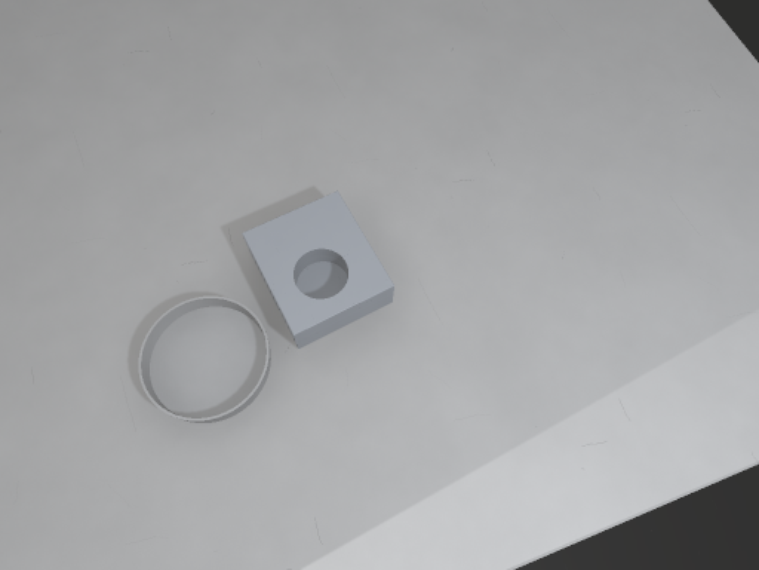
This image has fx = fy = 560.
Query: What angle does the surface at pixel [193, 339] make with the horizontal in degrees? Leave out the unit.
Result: 0
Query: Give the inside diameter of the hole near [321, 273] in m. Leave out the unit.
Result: 0.039
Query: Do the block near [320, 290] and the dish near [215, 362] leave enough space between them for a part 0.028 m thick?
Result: No.
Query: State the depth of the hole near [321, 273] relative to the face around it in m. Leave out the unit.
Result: 0.021
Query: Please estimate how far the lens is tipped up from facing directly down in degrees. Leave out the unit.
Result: 23
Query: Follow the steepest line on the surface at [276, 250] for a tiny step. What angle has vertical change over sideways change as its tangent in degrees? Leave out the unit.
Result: 0
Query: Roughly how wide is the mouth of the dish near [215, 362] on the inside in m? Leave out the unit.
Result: 0.085
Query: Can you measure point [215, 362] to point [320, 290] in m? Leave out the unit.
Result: 0.090
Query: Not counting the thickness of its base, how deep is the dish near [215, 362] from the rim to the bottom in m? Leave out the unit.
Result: 0.014
